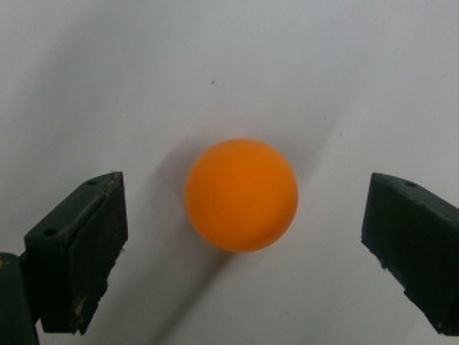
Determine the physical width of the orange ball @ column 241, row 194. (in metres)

0.040 m

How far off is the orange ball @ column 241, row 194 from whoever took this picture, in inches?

4.0 in

